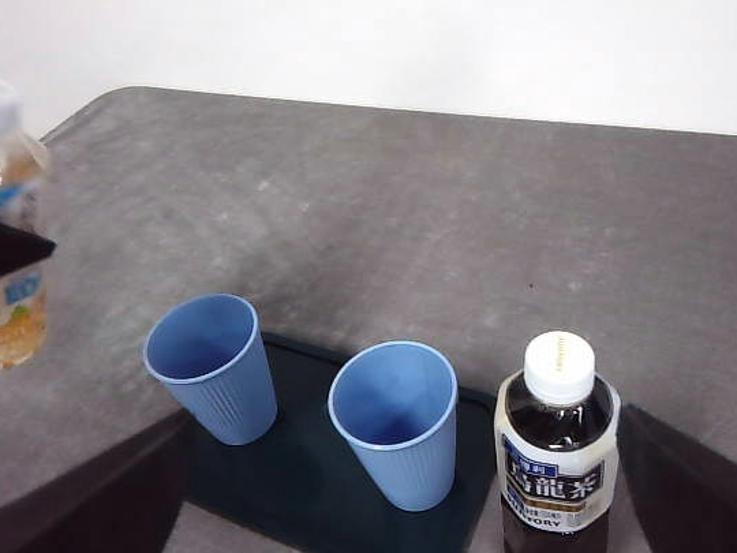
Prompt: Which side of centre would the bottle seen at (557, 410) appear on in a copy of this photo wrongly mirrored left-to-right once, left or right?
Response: left

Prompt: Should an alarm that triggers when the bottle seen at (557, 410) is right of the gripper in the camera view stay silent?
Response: no

